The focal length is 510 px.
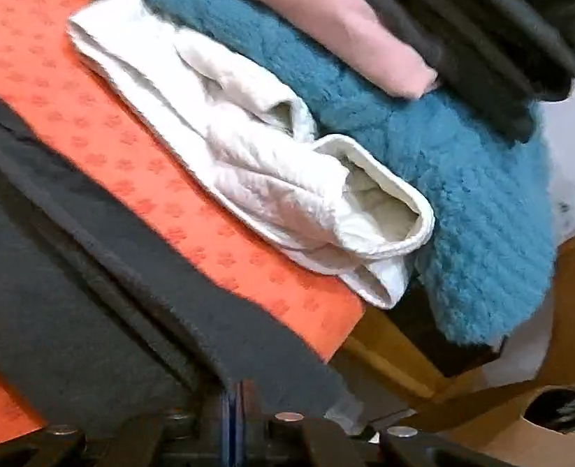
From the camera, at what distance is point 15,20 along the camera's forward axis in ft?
1.14

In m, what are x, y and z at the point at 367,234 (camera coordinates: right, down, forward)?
(0.045, 0.001, 0.287)

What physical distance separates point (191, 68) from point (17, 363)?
0.22m

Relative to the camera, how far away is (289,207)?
0.971 feet

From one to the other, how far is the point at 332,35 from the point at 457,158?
0.10m

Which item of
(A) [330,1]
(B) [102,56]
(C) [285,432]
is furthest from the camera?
(B) [102,56]

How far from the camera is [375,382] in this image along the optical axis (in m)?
0.84

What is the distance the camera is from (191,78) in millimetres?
334

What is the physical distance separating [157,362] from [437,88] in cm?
22.7

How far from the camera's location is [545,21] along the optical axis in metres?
0.22

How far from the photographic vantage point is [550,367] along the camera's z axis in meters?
0.76

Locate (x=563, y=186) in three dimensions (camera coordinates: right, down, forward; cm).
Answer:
(57.0, -10.2, 96.3)

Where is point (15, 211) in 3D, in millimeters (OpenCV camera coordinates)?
(-156, -15, 272)

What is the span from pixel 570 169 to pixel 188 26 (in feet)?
2.90

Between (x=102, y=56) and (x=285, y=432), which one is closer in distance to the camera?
(x=285, y=432)

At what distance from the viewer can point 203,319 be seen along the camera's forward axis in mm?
288

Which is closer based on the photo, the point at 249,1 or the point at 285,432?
the point at 285,432

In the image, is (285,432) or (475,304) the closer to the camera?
(285,432)

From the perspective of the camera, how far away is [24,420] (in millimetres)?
225

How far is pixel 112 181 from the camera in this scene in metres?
0.32

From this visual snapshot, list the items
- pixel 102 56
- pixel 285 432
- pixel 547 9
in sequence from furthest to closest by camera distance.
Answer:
pixel 102 56, pixel 547 9, pixel 285 432

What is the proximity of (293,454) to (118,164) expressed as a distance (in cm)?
27.4

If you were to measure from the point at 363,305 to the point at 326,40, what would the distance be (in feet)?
0.60
